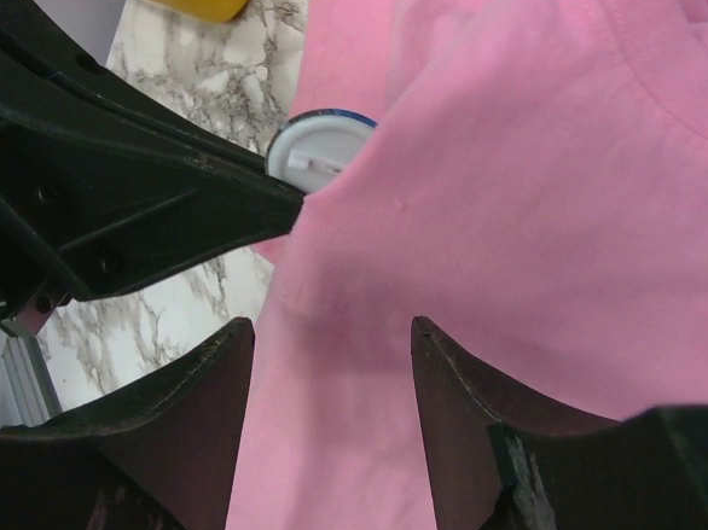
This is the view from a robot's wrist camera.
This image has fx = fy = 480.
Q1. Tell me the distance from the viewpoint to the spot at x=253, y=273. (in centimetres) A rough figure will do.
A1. Somewhere near 34 cm.

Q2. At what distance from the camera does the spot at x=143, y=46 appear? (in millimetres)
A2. I'd estimate 489 mm.

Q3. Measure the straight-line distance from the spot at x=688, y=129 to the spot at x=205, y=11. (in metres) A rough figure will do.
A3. I get 0.34 m.

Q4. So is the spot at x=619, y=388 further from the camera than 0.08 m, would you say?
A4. yes

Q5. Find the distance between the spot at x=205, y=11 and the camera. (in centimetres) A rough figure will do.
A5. Around 36 cm.

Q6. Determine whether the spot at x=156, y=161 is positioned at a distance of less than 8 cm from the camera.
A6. no

